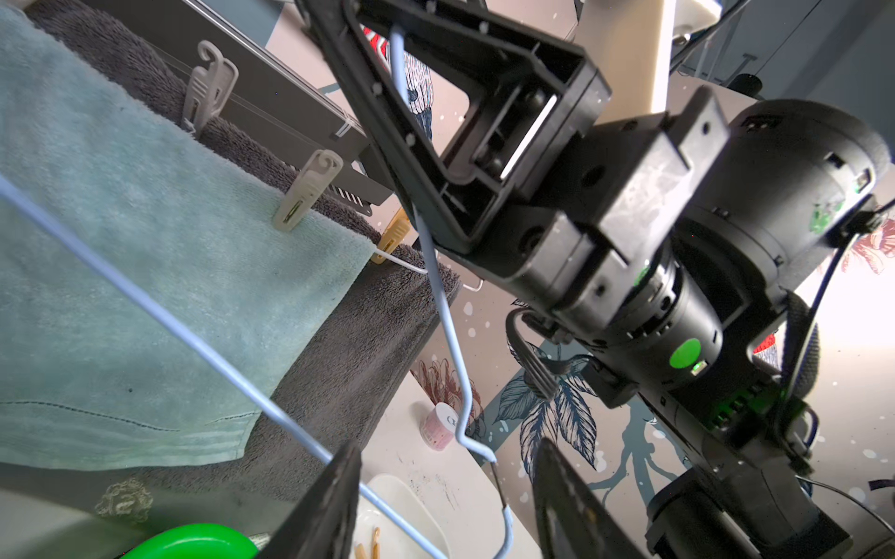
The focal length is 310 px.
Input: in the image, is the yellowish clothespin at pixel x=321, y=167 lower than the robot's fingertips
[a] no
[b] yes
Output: a
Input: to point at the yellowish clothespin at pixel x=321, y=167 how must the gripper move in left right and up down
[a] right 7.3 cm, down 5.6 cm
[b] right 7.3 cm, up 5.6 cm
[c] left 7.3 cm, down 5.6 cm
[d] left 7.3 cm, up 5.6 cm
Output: d
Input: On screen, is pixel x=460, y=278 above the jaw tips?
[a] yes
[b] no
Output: a
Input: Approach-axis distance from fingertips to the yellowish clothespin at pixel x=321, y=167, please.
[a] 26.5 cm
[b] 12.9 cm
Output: b
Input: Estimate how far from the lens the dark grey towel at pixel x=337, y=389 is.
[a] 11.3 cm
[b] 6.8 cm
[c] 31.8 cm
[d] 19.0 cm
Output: c
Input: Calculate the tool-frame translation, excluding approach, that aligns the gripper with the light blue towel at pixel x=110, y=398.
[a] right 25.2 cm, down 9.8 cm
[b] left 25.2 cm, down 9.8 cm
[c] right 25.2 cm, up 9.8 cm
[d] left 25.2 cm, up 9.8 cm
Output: b
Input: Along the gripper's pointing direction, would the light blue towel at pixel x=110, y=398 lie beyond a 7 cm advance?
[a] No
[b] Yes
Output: b
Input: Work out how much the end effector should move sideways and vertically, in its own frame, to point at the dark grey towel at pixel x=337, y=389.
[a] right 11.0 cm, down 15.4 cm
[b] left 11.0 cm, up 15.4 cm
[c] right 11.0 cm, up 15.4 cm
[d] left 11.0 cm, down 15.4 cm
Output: d
